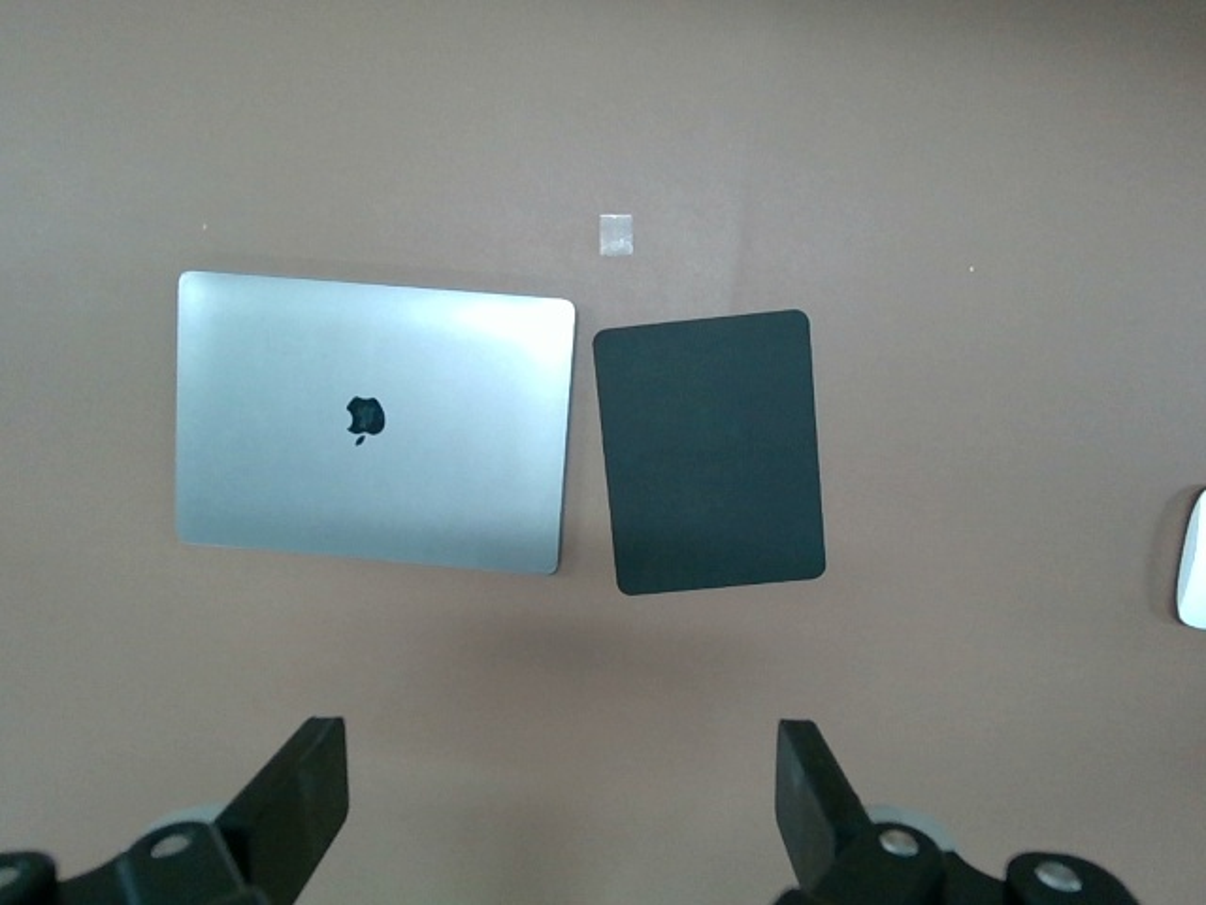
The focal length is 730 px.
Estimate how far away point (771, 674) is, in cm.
57.9
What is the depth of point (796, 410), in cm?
55.4
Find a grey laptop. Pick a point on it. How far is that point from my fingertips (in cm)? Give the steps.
Where the fingertips would meet: at (563, 737), depth: about 16.4 cm
Grey laptop: at (374, 423), depth: about 55.7 cm
Ahead = object depth - fingertip depth = 55.7 - 16.4 = 39.3 cm
Right of the fingertips: about -16.9 cm
Down from the fingertips: about -9.1 cm
Total distance = sqrt(ahead^2 + right^2 + down^2) = sqrt(39.3^2 + (-16.9)^2 + (-9.1)^2) = 43.7 cm
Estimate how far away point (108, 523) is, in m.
0.58
